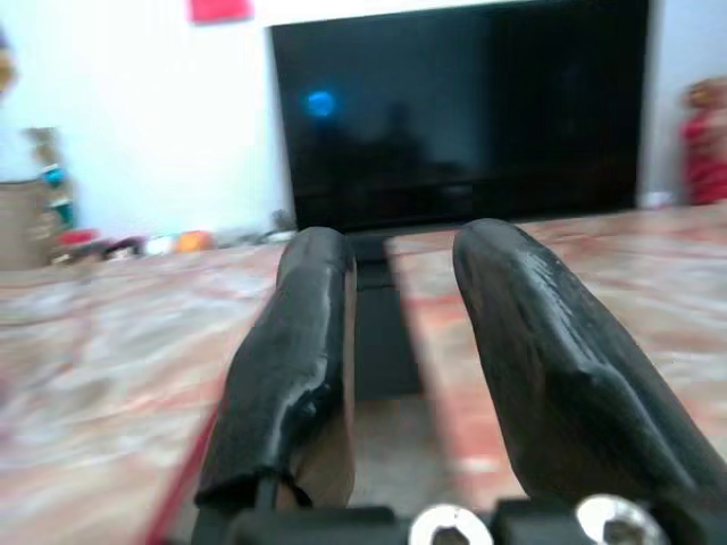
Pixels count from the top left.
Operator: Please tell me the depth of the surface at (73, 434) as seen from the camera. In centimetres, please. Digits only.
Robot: 37.2
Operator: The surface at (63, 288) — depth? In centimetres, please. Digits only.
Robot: 84.5
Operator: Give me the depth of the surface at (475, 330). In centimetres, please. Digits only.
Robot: 9.3
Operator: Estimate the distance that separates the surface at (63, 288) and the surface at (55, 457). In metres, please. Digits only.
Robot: 0.604
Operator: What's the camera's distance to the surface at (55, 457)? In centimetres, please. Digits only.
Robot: 34.5
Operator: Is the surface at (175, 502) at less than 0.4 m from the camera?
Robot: yes
